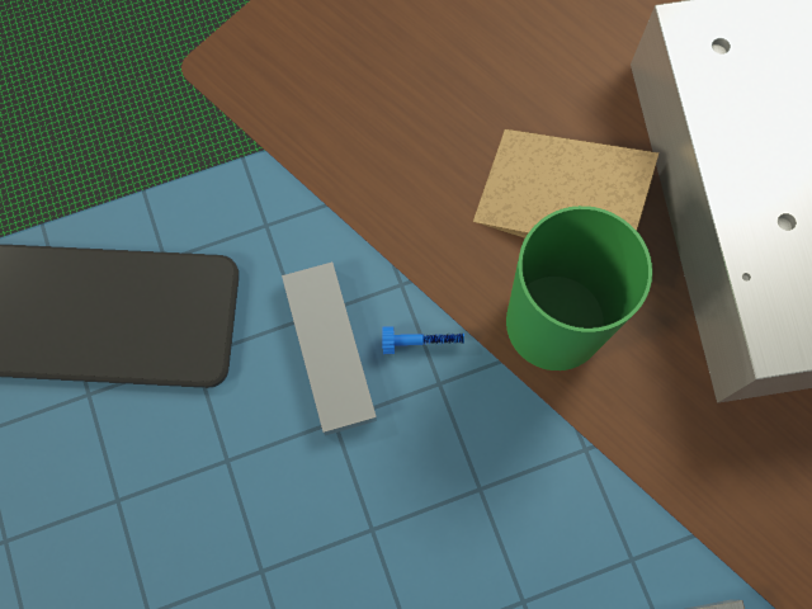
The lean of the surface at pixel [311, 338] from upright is 90°.
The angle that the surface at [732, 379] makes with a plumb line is 0°.
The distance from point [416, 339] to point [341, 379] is 45mm.
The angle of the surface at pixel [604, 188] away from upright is 74°.
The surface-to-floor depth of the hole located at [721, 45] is 7mm.
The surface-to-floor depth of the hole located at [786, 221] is 6mm.
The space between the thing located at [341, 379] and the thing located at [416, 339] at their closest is 13mm.
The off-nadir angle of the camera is 17°.
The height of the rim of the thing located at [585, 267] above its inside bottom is 87mm.
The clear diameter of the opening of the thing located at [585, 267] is 56mm.
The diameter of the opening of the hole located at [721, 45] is 10mm.
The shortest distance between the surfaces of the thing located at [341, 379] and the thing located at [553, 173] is 81mm.
